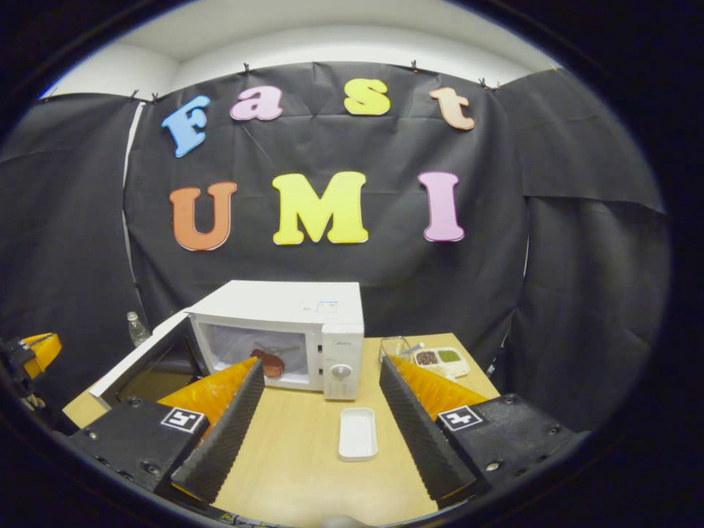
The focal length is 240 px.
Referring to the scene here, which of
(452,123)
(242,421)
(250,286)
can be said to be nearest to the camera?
(242,421)

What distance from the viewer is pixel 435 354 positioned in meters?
0.71

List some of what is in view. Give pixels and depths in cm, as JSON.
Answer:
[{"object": "wooden table", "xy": [310, 440], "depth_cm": 36.2}]

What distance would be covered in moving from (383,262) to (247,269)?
1.786 ft

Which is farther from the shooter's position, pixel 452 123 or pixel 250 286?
pixel 452 123

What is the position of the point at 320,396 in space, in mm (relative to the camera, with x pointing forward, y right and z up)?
(519, -69, -392)

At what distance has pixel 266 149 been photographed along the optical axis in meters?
0.79

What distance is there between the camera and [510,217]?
83.7 cm

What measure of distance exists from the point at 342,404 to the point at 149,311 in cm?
107.5

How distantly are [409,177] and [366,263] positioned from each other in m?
0.42

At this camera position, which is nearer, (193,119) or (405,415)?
(405,415)

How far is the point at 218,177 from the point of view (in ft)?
2.56

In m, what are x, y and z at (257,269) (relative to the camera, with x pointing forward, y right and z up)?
(0.888, -0.379, -0.024)

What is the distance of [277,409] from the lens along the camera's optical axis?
1.470 ft

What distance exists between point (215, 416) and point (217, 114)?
3.811 feet

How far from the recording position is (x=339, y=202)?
0.87 m

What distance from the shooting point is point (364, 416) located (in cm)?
43.1

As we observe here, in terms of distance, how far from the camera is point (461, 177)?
32.08 inches
